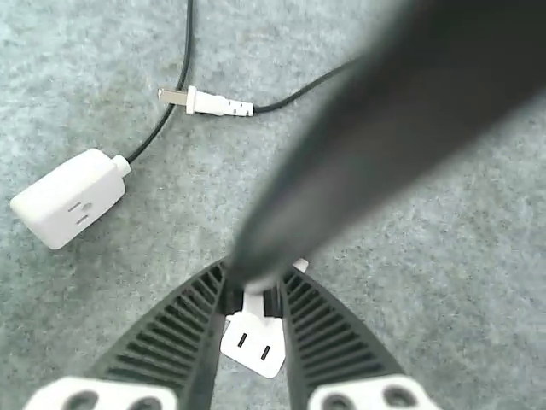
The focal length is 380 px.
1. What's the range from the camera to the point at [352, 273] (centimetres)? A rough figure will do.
20 cm
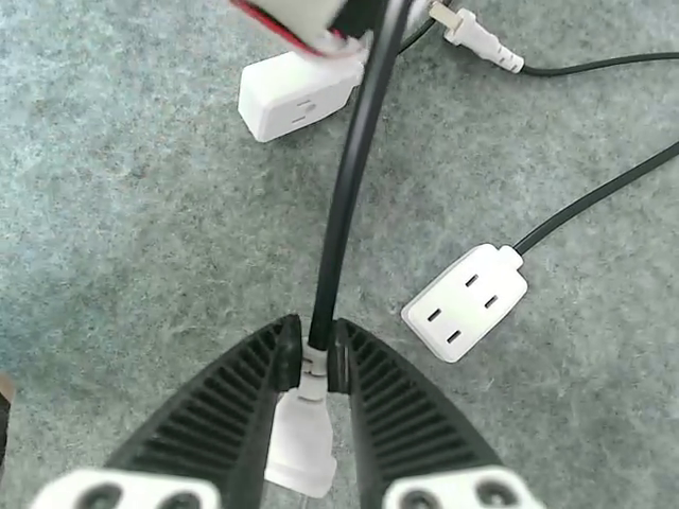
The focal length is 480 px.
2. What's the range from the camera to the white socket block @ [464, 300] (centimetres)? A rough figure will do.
20 cm
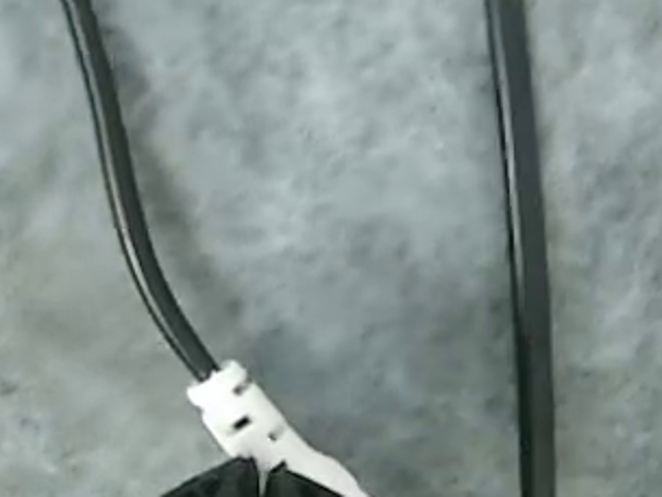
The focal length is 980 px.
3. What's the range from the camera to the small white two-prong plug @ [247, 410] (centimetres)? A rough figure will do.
13 cm
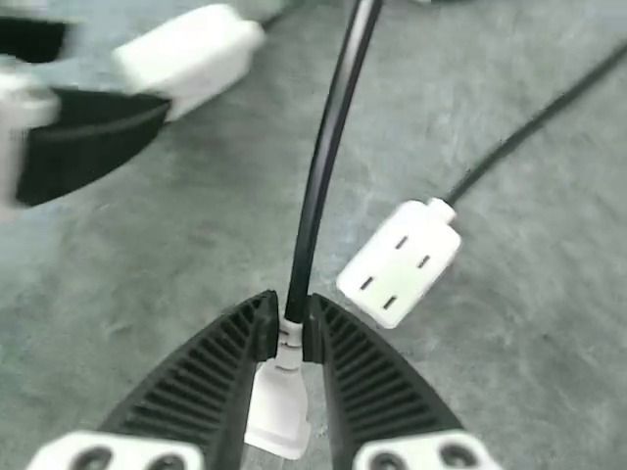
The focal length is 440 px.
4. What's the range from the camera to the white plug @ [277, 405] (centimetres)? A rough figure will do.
13 cm
